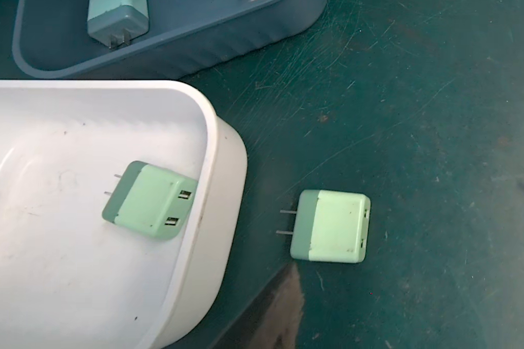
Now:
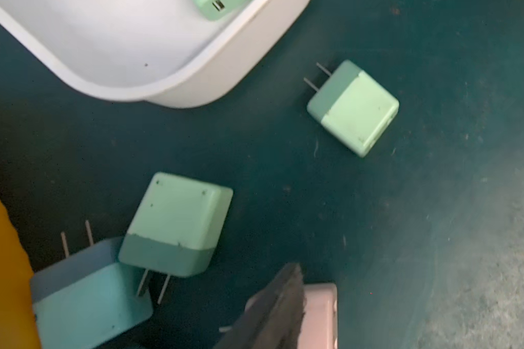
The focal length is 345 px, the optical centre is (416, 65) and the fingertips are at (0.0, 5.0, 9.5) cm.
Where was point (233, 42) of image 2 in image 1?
[197, 242]
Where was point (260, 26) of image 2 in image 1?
[215, 213]
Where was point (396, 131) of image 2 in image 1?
[378, 217]
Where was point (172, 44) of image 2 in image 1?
[150, 282]
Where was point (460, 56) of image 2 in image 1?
[395, 117]
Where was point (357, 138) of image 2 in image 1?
[346, 251]
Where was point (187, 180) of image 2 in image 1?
out of view
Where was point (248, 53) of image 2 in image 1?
[218, 242]
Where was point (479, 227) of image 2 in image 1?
[490, 247]
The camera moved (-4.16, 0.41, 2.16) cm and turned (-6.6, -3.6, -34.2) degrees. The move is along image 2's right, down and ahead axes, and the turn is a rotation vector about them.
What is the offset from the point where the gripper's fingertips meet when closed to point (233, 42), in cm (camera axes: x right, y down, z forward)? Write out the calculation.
In image 1: (197, 242)
Lens distortion: small, but non-square pixels can throw off triangulation
Depth by eye ≈ 18.7 cm
Right of the camera = (x - centre x) * depth / focal length = (233 - 416) * 18.7 / 345 = -9.9 cm
Down from the camera = (y - centre y) * depth / focal length = (42 - 65) * 18.7 / 345 = -1.2 cm
Offset = (right, down, depth) - fingertips = (-9.9, -1.2, 18.7) - (0.0, 5.0, 9.5) = (-9.9, -6.2, 9.2) cm
Is that point where the fingertips would close? no
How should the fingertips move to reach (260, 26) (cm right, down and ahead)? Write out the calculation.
In image 1: (215, 213)
Lens distortion: small
With the camera's turn undone = (215, 213) rotated by (6.6, 3.6, 34.2) degrees = (212, 43)
Shift in x = 212 - 260 = -48 px
Pixels from centre = 212 - 416 = -204 px
Depth = (focal length * move right - pixels from centre * move ahead) / shift = (345 * (-4.16) - (-204) * 2.16) / (-48) = (-1435.2 - (-440.64)) / (-48) = -994.56 / (-48) = 20.7 cm
Right of the camera ≈ -9.4 cm
Down from the camera ≈ -2.2 cm
Offset = (right, down, depth) - fingertips = (-9.4, -2.2, 20.7) - (0.0, 5.0, 9.5) = (-9.4, -7.2, 11.2) cm
Is that point where the fingertips would close? no
